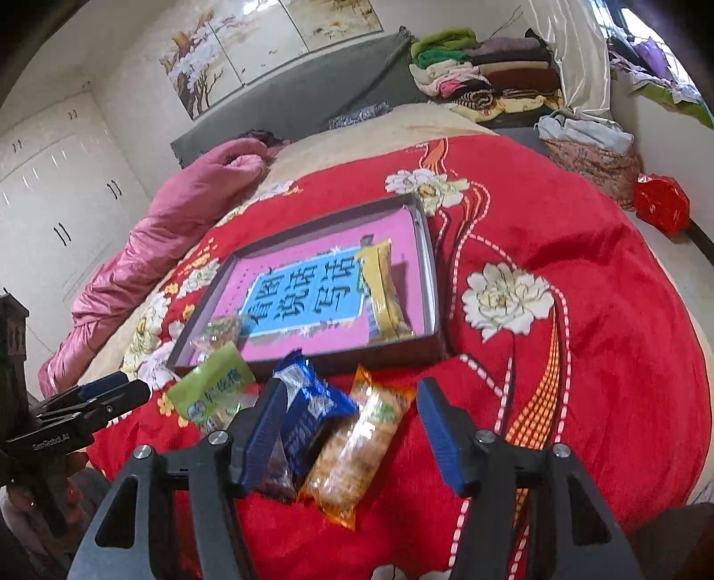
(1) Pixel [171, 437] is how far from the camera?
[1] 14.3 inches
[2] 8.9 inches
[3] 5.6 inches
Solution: [2] 8.9 inches
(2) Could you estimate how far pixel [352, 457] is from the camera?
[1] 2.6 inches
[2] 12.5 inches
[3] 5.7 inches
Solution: [3] 5.7 inches
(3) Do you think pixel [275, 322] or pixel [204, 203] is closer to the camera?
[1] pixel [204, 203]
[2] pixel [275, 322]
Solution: [2] pixel [275, 322]
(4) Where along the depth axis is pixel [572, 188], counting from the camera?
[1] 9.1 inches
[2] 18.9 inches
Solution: [1] 9.1 inches
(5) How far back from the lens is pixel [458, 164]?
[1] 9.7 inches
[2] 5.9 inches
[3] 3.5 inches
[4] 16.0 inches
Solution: [4] 16.0 inches
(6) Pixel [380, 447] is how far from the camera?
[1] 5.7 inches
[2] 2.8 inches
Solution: [1] 5.7 inches
